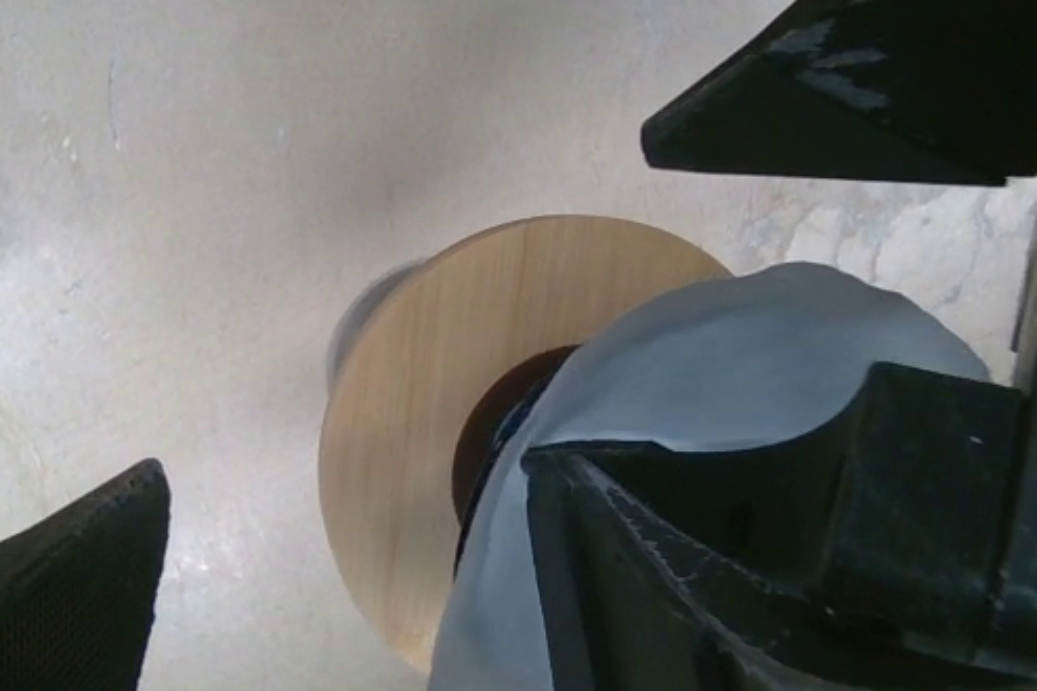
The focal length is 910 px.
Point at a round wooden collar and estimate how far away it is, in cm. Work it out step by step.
Position in the image: (538, 280)
Endpoints: (339, 570), (606, 219)
Size in pixels = √((606 − 339)² + (570 − 219)²) = 441 px
Actual size ≈ 10.0 cm
Distance = focal length × actual size ÷ size in pixels = 910 × 10.0 ÷ 441 = 20.6 cm
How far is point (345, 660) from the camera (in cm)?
36.1
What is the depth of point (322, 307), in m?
0.34
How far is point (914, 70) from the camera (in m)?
0.16
